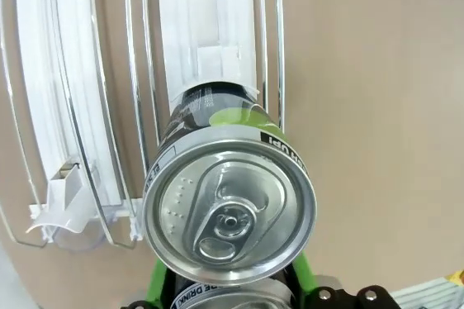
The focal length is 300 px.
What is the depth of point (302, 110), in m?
0.23
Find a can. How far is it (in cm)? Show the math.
Location: (229, 198)
Edge pixels: (157, 159), (314, 222)
Size in the image = √((314 - 157)² + (222 - 159)²) = 169 px
True size ≈ 5.3 cm
Distance from the camera = focal length × true size / size in the image = 300 × 5.3 / 169 = 9.4 cm
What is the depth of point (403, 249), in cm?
30.1
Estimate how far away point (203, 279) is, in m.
0.10
